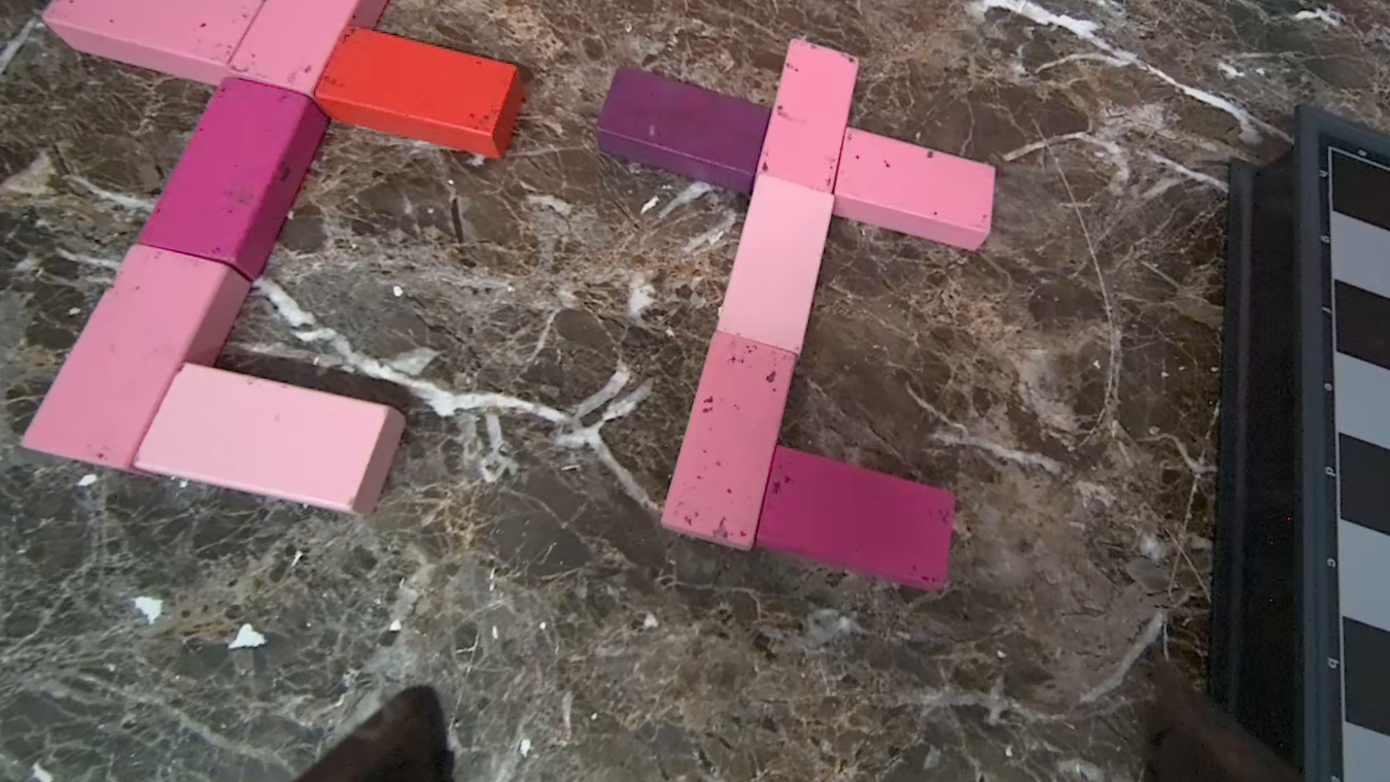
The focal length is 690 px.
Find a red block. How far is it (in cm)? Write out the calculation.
Location: (445, 97)
Endpoints: (325, 68), (517, 116)
Size in the image = sqrt((517 - 325)^2 + (116 - 68)^2) = 198 px
Real size: about 6.6 cm
Distance = focal length * real size / size in the image = 690 * 6.6 / 198 = 23.0 cm
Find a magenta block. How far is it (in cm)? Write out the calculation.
Location: (849, 518)
Endpoints: (765, 495), (949, 544)
Size in the image = sqrt((949 - 765)^2 + (544 - 495)^2) = 190 px
Real size: about 6.0 cm
Distance = focal length * real size / size in the image = 690 * 6.0 / 190 = 21.8 cm
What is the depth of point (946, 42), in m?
0.306
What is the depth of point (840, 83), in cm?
27.0
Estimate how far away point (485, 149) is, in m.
0.247
